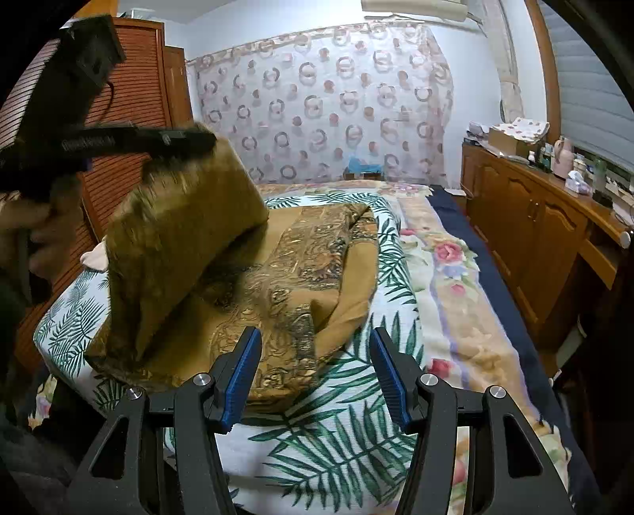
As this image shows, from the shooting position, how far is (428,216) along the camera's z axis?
93.4 cm

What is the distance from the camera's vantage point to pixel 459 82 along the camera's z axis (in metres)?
1.304

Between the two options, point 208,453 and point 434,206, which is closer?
point 208,453

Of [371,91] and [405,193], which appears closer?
[405,193]

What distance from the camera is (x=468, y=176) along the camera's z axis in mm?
1631

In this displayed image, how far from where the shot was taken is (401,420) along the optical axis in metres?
0.064

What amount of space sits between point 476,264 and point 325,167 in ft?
5.417

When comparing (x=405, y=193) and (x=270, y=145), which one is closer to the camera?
(x=405, y=193)

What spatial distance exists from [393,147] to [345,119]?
0.455 metres

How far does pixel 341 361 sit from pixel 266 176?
7.272ft

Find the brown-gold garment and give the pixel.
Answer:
(300,285)

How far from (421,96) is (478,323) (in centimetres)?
184.3

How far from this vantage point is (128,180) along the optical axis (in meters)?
0.865

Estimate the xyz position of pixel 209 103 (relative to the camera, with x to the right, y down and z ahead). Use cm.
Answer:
(-100.2, -154.5, 174.0)

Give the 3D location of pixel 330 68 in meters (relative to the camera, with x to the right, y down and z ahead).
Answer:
(0.105, -1.605, 1.471)

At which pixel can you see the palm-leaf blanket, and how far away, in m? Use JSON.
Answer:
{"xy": [328, 443], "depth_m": 0.110}

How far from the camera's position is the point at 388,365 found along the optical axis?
0.085 m

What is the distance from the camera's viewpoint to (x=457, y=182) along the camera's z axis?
1812 mm

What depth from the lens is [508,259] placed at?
115.2 centimetres
